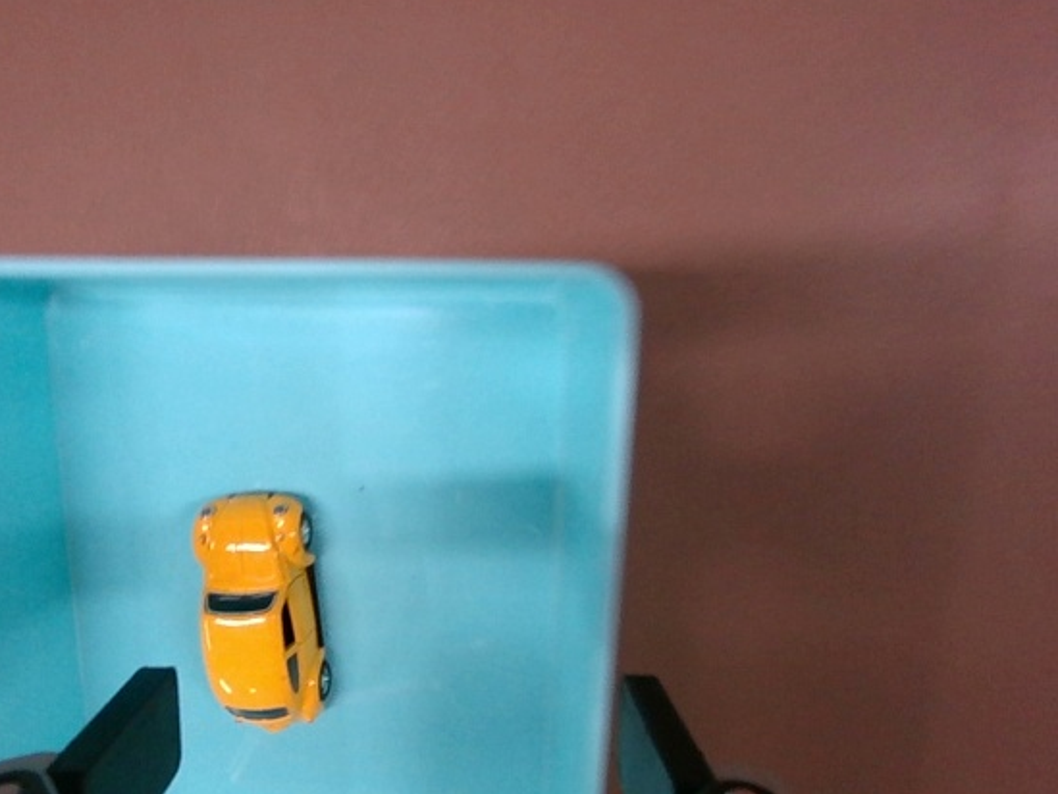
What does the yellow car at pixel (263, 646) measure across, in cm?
approx. 4.8 cm
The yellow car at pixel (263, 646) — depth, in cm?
approx. 29.6 cm
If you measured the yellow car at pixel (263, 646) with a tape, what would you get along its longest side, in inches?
approx. 4.0 in
